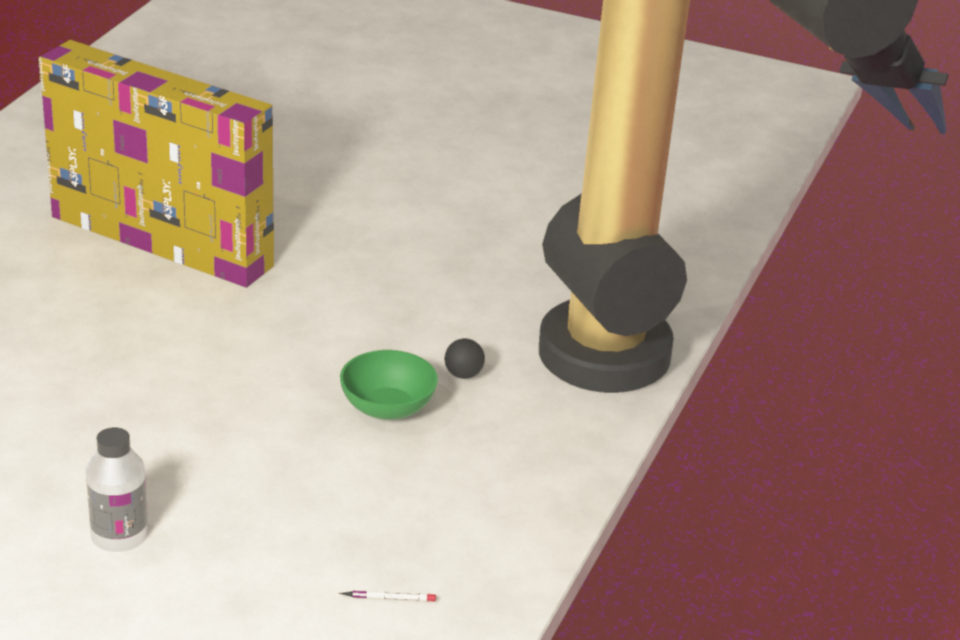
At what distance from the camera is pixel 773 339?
12.077 feet

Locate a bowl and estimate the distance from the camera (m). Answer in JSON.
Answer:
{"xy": [388, 383], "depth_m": 2.086}

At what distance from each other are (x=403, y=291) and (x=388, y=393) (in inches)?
7.91

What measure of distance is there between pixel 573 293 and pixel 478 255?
0.26 m

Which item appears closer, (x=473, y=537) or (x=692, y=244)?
(x=473, y=537)

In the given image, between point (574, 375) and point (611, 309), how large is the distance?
93 millimetres

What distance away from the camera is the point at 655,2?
6.199 feet

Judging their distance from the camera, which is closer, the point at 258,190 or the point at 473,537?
the point at 473,537

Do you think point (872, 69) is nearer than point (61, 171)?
Yes

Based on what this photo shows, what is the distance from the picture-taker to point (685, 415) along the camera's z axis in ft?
11.39

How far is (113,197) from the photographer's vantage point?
227.2cm

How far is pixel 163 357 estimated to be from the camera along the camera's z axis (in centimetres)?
211.7

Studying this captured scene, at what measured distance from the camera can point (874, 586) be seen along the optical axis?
312.1cm

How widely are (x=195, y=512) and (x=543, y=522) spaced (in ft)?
1.08

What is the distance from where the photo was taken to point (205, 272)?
7.398 feet

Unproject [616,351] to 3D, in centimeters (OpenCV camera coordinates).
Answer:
(14.2, 3.3, 210.5)

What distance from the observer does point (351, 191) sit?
2424mm

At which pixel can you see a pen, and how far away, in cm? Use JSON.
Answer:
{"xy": [390, 595], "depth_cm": 181.4}

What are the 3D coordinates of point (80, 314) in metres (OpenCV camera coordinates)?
(-0.431, -0.006, 2.176)
